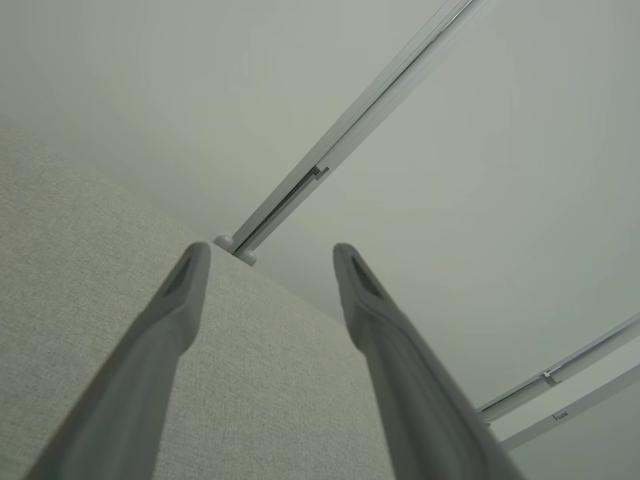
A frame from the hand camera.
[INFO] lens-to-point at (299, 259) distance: 787 millimeters
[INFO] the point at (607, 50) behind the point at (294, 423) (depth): 334 millimeters
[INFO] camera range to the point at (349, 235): 768 millimeters
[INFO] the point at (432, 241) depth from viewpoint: 810 millimeters
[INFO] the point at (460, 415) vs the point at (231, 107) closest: the point at (460, 415)
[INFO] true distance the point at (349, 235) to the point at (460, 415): 710 millimeters
